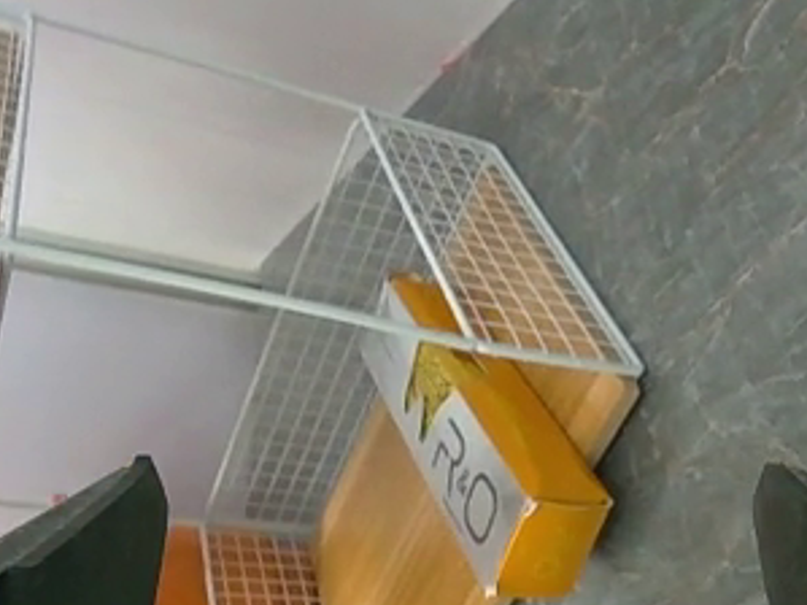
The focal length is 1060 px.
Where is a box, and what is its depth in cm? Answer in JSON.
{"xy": [522, 503], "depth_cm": 39.5}
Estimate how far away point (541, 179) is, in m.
0.529
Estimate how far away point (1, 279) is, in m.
0.326
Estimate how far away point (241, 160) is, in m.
0.781
